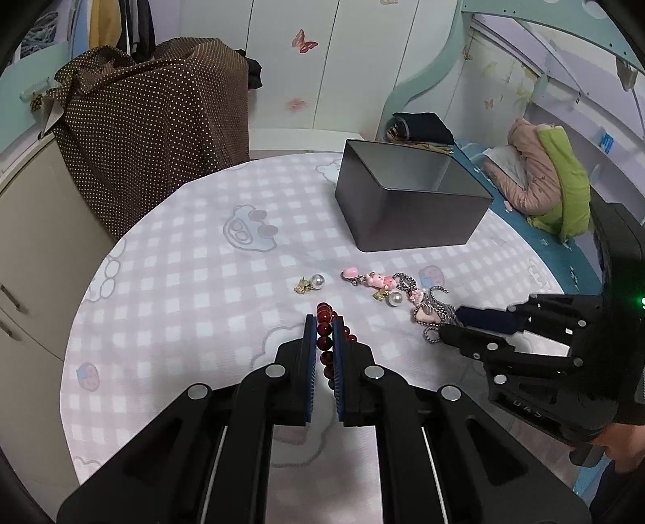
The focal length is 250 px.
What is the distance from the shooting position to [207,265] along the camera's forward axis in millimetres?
190

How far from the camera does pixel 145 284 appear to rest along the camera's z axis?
167 millimetres

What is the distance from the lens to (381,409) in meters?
0.065

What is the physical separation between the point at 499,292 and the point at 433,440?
8.71 inches

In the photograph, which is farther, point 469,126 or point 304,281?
point 469,126

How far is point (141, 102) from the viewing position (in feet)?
1.191

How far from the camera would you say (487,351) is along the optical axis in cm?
12.2

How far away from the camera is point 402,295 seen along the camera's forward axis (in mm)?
198

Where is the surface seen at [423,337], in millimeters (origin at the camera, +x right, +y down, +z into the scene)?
(77, 58, 175)

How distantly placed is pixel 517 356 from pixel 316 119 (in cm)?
138.1

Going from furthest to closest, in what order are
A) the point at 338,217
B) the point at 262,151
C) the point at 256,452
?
the point at 262,151 → the point at 338,217 → the point at 256,452

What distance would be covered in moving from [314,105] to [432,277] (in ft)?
4.106

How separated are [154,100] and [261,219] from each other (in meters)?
0.471

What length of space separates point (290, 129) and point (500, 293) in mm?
1285

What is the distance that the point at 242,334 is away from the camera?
0.158 m

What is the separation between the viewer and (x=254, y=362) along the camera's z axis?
147mm

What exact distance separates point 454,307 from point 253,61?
1.137 m

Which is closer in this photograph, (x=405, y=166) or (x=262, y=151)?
(x=405, y=166)

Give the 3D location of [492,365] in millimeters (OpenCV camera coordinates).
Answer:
(99, 60, 112)

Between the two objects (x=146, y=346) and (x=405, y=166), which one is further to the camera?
(x=405, y=166)

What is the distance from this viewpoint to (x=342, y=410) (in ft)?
0.225

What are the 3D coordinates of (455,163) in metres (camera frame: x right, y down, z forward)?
(0.162, -0.120, 0.258)

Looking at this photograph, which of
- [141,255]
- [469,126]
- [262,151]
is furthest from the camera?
[469,126]
